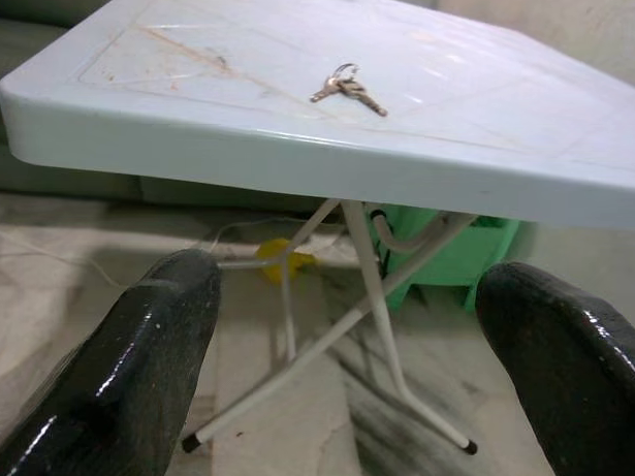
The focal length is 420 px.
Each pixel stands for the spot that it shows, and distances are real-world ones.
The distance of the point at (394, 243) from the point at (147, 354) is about 67.5 cm.
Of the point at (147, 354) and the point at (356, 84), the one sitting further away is the point at (356, 84).
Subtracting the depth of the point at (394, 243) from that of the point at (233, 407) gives 11.7 cm.
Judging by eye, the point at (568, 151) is 35.7 cm from the camera.
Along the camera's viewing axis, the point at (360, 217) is 56.5 cm out.
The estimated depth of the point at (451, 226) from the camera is 61.9 cm.
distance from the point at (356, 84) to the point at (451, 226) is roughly 33.3 cm
